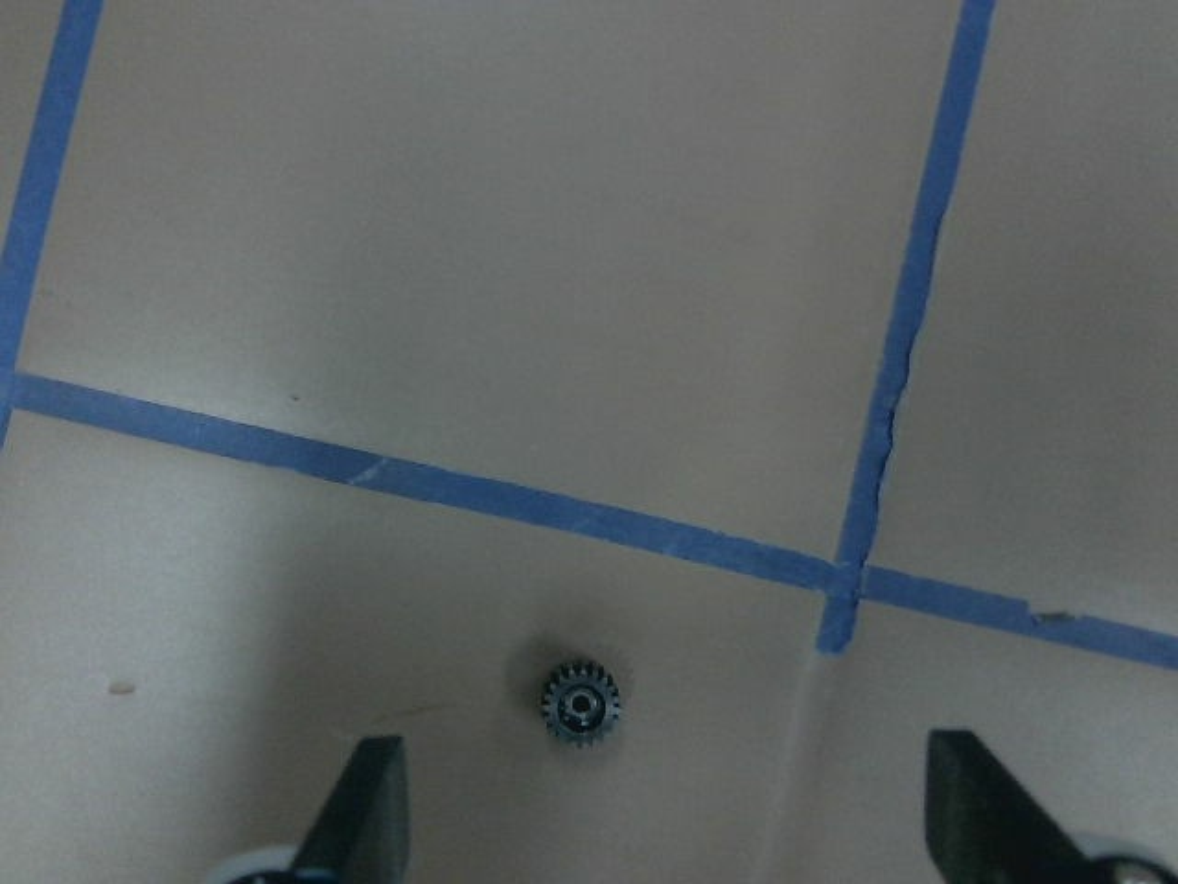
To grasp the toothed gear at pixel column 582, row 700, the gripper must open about 0.021 m.
